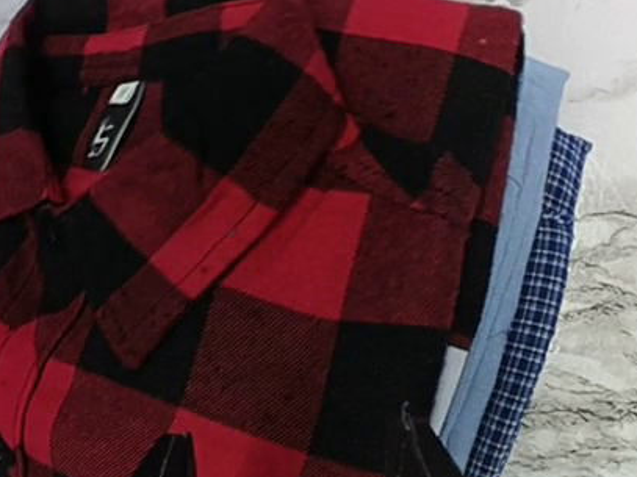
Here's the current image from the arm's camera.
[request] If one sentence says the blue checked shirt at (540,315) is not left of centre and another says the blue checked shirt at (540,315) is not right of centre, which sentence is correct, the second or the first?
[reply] The first.
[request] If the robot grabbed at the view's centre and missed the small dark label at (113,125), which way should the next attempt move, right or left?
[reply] Left.
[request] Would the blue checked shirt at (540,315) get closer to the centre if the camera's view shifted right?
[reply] Yes.
